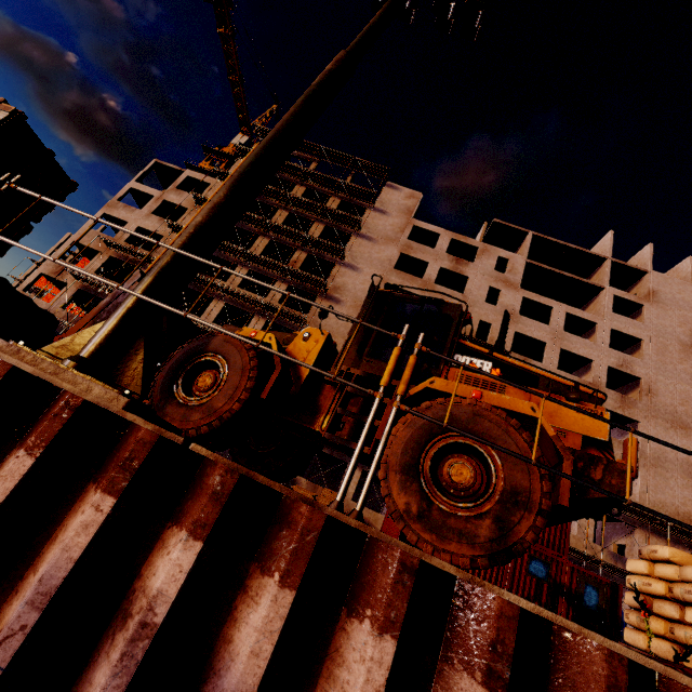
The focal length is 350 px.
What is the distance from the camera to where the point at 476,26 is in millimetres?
7773

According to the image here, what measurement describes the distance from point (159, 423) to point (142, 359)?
598 mm

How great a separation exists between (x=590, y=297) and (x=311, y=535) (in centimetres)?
4161

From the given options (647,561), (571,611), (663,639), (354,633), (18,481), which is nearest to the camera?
(354,633)

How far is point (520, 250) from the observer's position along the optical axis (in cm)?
3656

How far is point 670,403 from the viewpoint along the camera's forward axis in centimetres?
2808

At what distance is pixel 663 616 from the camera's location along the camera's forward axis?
4039 millimetres

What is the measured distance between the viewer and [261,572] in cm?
171

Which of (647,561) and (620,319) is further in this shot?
(620,319)

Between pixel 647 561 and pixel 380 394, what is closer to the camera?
pixel 380 394

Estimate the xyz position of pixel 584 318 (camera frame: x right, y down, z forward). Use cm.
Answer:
(2160, -250, 3134)

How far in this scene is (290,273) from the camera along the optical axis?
3061 cm

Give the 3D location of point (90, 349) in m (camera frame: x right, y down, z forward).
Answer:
(-2.10, 0.03, 2.84)

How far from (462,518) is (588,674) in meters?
2.21

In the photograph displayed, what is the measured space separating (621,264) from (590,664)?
43.6 metres

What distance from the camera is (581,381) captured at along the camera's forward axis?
93.6 feet

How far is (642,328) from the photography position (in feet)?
102

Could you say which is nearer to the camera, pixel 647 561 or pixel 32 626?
pixel 32 626

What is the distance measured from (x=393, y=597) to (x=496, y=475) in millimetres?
2743

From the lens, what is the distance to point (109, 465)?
6.16 ft

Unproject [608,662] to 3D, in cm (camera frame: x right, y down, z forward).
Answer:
(118, 143, 156)

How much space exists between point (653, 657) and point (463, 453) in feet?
9.52

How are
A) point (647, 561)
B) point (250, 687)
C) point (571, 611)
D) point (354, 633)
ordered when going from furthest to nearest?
point (571, 611) → point (647, 561) → point (354, 633) → point (250, 687)
